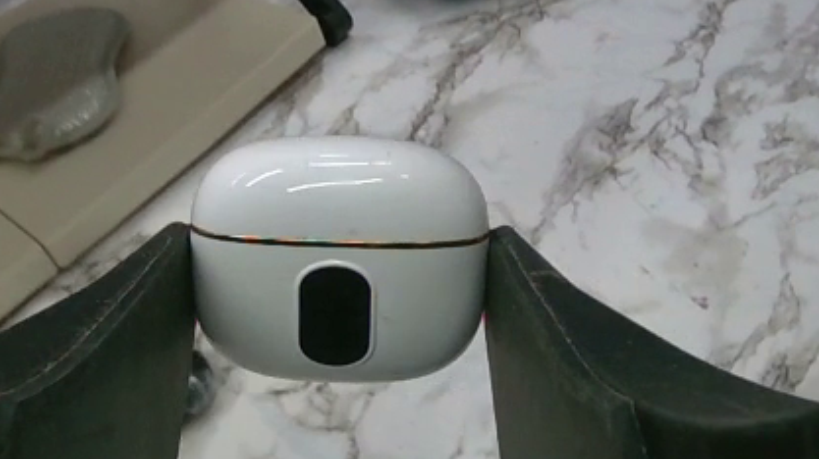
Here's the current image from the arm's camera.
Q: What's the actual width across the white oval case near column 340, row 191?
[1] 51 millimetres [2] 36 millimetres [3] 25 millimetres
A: 1
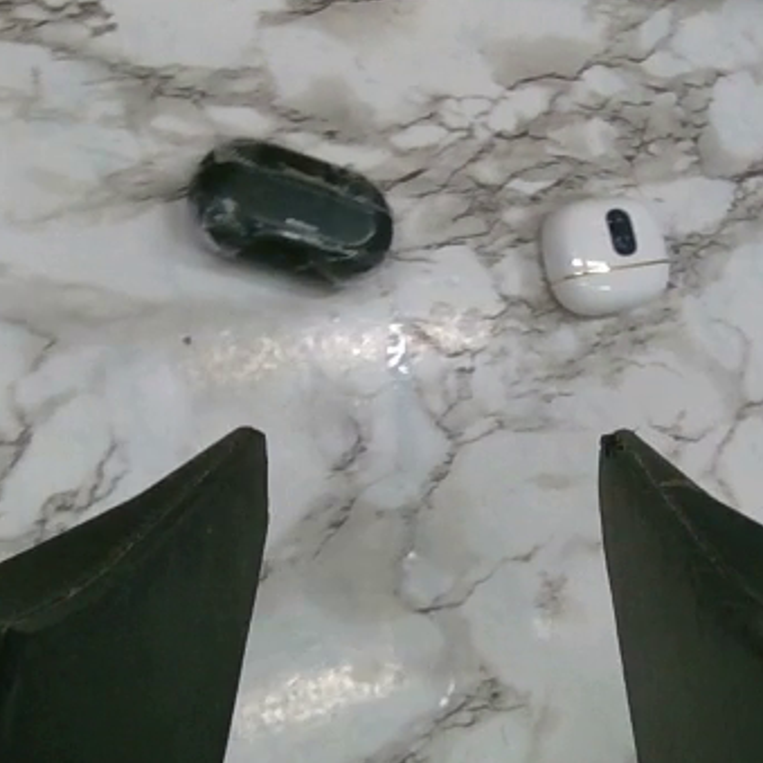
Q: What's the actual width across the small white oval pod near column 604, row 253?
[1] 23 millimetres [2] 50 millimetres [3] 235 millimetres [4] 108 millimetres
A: 2
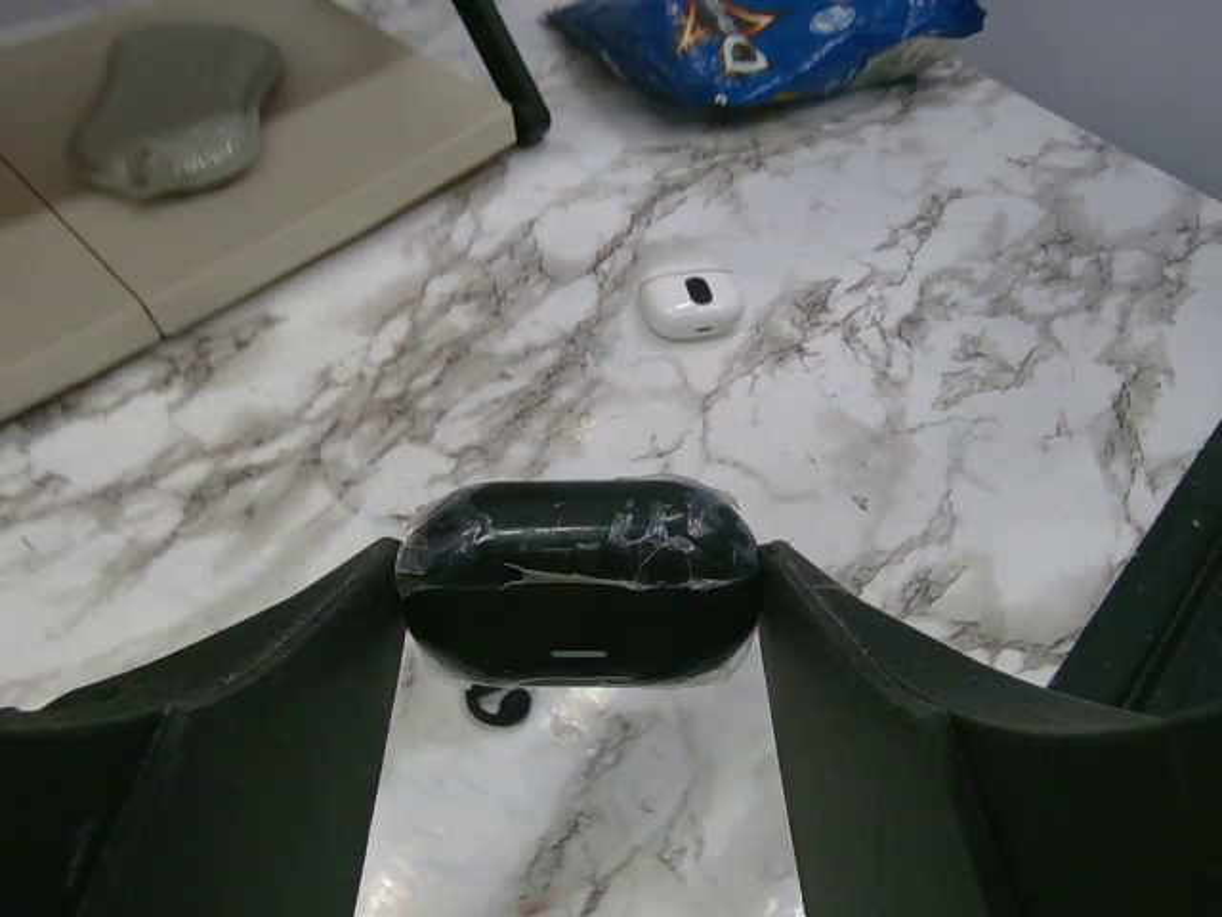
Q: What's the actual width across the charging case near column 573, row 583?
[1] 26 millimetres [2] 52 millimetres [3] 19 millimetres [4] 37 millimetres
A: 4
